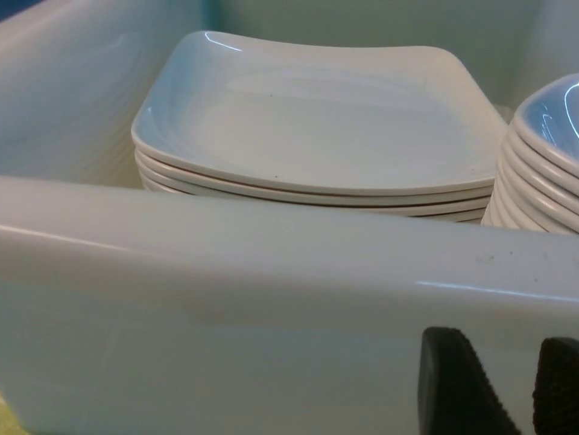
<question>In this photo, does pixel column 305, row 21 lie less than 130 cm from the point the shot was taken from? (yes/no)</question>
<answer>Yes.</answer>
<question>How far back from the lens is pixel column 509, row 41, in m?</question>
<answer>I'd say 0.535 m.</answer>
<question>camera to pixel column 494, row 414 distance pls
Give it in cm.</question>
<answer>8.1 cm.</answer>
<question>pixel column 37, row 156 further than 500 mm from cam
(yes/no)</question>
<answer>No.</answer>
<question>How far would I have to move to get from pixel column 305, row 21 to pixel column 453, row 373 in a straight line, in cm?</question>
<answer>Best guess: 51.0 cm.</answer>
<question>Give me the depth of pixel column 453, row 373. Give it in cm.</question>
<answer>Estimated at 9.2 cm.</answer>
